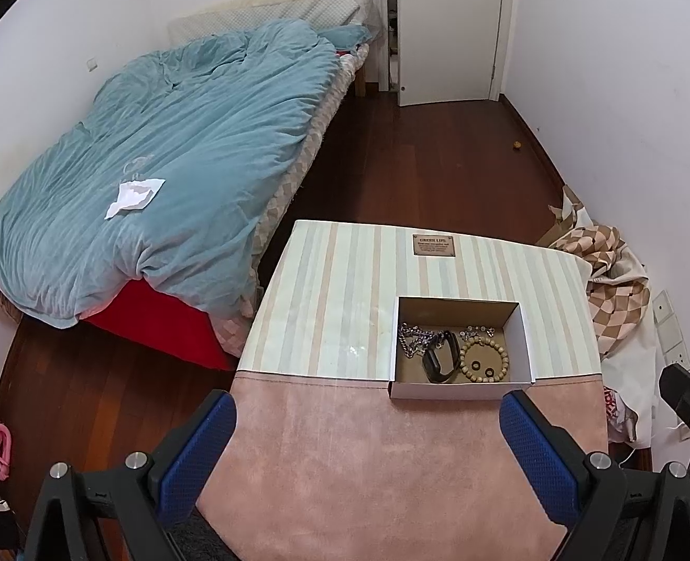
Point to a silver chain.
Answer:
[413,337]

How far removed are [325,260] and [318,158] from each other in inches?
46.76

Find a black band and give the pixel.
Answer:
(440,356)

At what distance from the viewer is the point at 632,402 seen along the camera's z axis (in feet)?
1.698

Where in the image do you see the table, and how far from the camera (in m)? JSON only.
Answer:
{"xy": [342, 299], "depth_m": 0.511}

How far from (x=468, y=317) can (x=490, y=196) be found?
1096 mm

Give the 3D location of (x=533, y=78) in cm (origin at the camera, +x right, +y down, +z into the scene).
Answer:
(109.9, -124.2, 140.7)

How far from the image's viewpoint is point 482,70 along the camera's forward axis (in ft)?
6.088

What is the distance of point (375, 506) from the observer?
1.057 ft

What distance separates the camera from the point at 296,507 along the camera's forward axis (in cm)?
32.6

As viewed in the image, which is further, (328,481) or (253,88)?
(253,88)

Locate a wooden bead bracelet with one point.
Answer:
[484, 360]

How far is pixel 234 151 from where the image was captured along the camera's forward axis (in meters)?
0.576

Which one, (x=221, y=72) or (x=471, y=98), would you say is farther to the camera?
(x=471, y=98)

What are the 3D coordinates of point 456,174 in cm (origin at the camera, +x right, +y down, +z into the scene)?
(52.8, -51.6, 143.2)

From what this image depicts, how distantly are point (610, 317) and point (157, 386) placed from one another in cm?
141.1

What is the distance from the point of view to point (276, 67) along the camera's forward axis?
100.4 centimetres

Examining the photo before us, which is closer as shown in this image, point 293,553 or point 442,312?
point 293,553

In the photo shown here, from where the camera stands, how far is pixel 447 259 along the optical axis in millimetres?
542

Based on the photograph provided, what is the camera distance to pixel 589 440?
0.322 meters

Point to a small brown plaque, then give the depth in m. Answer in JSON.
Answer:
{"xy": [434, 245], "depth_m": 0.563}

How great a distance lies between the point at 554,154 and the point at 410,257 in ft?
4.598

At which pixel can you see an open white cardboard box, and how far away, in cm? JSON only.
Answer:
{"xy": [521, 330], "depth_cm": 38.2}
